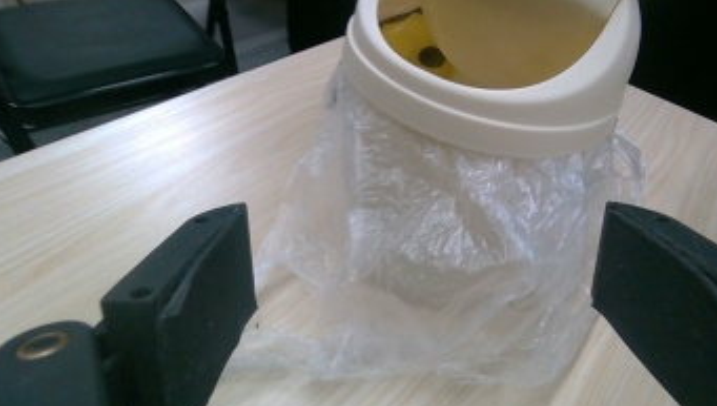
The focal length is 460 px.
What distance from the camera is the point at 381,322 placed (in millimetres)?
195

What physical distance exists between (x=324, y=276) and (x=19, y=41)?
3.114ft

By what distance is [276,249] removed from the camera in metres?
0.26

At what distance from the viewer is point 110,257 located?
279 mm

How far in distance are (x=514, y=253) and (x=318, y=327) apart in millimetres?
127

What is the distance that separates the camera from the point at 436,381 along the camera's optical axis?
0.24 meters

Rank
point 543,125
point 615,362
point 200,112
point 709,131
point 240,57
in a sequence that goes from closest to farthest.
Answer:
point 543,125 < point 615,362 < point 200,112 < point 709,131 < point 240,57

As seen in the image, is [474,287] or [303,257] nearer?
[474,287]

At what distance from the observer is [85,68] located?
83.9 cm

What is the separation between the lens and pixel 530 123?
17.0 centimetres

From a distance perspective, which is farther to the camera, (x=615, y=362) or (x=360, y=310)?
(x=615, y=362)

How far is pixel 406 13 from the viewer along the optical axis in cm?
24.9

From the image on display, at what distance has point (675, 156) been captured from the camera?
400 mm

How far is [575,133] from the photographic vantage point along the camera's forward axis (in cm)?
17.7

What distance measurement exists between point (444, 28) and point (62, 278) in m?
0.25

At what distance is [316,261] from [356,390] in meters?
0.07

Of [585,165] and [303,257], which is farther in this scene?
[303,257]

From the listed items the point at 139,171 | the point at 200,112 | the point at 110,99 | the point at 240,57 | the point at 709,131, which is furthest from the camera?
the point at 240,57

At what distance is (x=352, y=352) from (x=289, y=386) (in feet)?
0.14

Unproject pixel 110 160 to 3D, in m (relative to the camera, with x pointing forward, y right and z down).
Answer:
(0.339, -0.180, -0.031)

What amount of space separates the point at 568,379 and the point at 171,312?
24.1 centimetres

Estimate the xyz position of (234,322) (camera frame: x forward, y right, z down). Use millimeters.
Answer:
(86, -23, 22)

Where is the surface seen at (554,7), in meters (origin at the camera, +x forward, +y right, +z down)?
(0.177, 0.078, -0.078)
